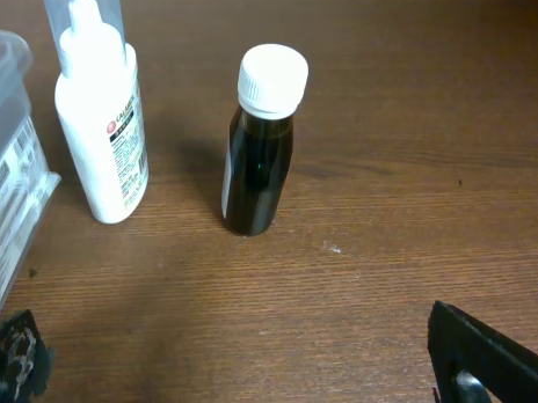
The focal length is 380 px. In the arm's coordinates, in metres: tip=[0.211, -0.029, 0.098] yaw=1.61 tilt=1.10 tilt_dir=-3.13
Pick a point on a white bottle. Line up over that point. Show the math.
White bottle: at (96, 95)
Where the gripper would land: below the picture
Gap right in the picture ≈ -0.055 m
Gap up in the picture ≈ 0.105 m
Picture right, in the arm's axes = (cos(yaw), sin(yaw)) = (cos(1.61), sin(1.61)) = (-0.039, 0.999)
Picture up, in the arm's axes = (-sin(yaw), cos(yaw)) = (-0.999, -0.039)
Move = gap right · picture right + gap up · picture up = -0.055 · (-0.039, 0.999) + 0.105 · (-0.999, -0.039) = (-0.103, -0.059) m
Target = tip + move = (0.211, -0.029) + (-0.103, -0.059) = (0.108, -0.088) m
Distance to move = √((-0.103)² + (-0.059)²) = 0.119 m
Lined up already (within 0.02 m)? 0.119 ≥ 0.02, so no
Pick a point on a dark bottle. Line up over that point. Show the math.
Dark bottle: at (274, 72)
Where the gripper would land: below the picture
Gap right in the picture ≈ 0.023 m
Gap up in the picture ≈ 0.110 m
Picture right, in the arm's axes = (cos(yaw), sin(yaw)) = (cos(1.61), sin(1.61)) = (-0.039, 0.999)
Picture up, in the arm's axes = (-sin(yaw), cos(yaw)) = (-0.999, -0.039)
Move = gap right · picture right + gap up · picture up = 0.023 · (-0.039, 0.999) + 0.110 · (-0.999, -0.039) = (-0.111, 0.019) m
Target = tip + move = (0.211, -0.029) + (-0.111, 0.019) = (0.100, -0.010) m
Distance to move = √((-0.111)² + 0.019²) = 0.113 m
Lined up already (within 0.02 m)? 0.113 ≥ 0.02, so no
